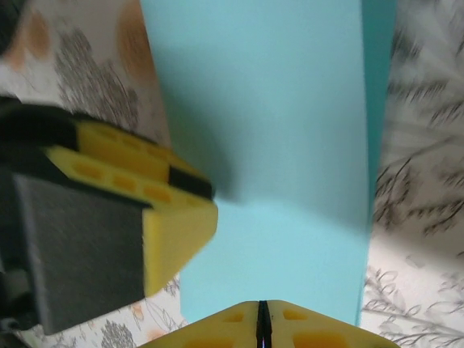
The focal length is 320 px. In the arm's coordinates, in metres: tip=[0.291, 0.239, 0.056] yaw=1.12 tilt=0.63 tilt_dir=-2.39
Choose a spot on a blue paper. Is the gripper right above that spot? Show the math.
Blue paper: pixel (261, 77)
Spot straight below the gripper: (321, 261)
Error right in the picture ≈ -0.025 m
Error up in the picture ≈ 0.072 m
Picture right, in the arm's axes = (cos(yaw), sin(yaw)) = (cos(1.12), sin(1.12)) = (0.436, 0.900)
Picture up, in the arm's axes = (-sin(yaw), cos(yaw)) = (-0.900, 0.436)
Move = error right × picture right + error up × picture up = -0.025 × (0.436, 0.900) + 0.072 × (-0.900, 0.436) = (-0.076, 0.009) m
Goal = tip + move = (0.291, 0.239) + (-0.076, 0.009) = (0.215, 0.248) m
Length of the move = √((-0.076)² + 0.009²) = 0.077 m
Lined up (within 0.02 m)? 0.077 ≥ 0.02, so no
